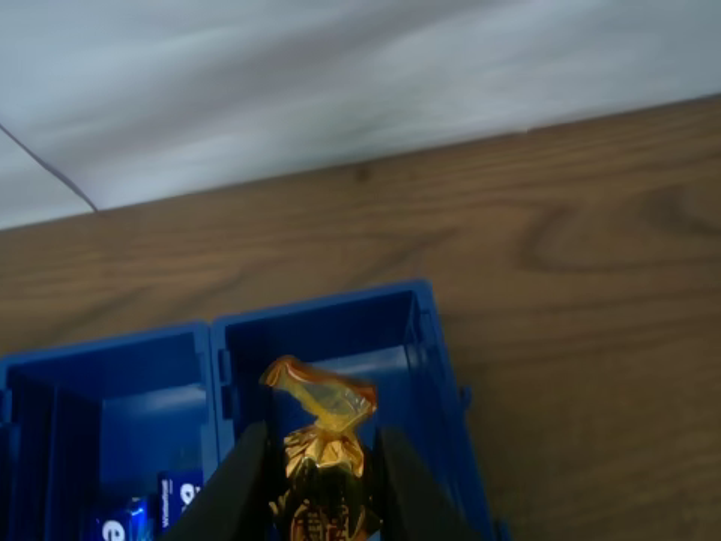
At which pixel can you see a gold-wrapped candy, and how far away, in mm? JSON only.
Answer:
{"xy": [317, 409], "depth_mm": 87}

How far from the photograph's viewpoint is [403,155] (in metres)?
0.349

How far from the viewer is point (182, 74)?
9.68 inches

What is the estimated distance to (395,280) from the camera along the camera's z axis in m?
0.310

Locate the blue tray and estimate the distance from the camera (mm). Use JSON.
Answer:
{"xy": [325, 322], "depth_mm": 232}

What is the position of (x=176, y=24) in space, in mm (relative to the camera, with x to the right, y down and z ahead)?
(-84, -112, 219)

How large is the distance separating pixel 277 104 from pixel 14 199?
7.24 inches

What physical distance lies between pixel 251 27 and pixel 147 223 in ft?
0.533

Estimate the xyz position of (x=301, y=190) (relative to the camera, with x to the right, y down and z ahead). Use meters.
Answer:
(-0.041, -0.056, 0.340)

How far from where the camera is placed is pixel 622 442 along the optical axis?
0.877ft

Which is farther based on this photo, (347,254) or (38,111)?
(347,254)

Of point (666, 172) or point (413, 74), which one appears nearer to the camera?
point (413, 74)

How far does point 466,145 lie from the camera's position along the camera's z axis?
1.151 ft

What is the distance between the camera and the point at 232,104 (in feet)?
0.899

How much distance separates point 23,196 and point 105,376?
148 mm

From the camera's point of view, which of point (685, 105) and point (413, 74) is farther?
point (685, 105)

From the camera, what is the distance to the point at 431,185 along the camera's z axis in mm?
338

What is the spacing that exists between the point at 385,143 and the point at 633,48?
15.6 cm

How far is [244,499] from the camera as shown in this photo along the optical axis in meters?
0.064
